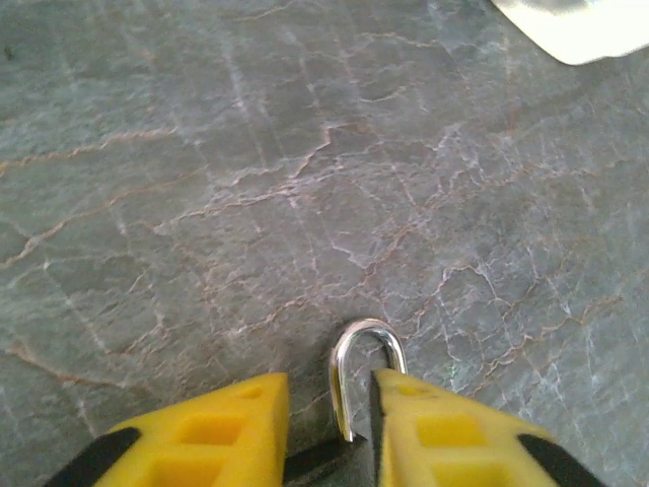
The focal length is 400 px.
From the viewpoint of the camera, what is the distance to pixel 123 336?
88 mm

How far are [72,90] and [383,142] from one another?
3.24 inches

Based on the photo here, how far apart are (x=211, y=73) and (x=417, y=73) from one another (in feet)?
0.222

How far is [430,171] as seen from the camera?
0.130 metres

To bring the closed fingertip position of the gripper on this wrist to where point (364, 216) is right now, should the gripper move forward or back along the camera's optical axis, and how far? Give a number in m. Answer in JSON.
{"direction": "forward", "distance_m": 0.024}

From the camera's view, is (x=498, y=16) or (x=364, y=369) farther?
(x=498, y=16)

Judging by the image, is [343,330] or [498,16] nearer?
[343,330]

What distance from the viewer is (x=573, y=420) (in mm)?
151

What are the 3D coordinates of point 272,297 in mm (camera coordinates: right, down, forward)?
(-12, 14, 104)

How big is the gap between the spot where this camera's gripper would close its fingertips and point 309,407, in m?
0.016

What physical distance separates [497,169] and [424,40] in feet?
0.170

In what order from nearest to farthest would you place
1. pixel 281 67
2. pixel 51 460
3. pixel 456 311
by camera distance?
1. pixel 51 460
2. pixel 281 67
3. pixel 456 311

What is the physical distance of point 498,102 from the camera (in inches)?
5.75

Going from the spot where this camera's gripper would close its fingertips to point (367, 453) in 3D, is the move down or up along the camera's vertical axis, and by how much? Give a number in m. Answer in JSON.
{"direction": "down", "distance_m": 0.019}

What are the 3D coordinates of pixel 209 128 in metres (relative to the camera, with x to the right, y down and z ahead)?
(-0.028, -0.029, 0.100)

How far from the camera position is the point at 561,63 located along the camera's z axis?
0.536ft

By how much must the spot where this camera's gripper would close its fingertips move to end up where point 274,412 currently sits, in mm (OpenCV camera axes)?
(-11, 0, -11)

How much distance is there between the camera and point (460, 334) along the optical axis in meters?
0.130

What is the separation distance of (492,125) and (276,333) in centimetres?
10.7

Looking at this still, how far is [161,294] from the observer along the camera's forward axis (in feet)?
0.303

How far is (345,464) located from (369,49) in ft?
0.387

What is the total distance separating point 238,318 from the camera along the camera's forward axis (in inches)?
3.92

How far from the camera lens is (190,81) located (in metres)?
0.099

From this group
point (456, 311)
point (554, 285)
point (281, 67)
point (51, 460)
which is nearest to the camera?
point (51, 460)

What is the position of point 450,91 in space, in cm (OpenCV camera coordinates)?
(4.5, -5.2, 13.6)

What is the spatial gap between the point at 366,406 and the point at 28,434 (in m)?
0.080

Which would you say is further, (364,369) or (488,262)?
(488,262)
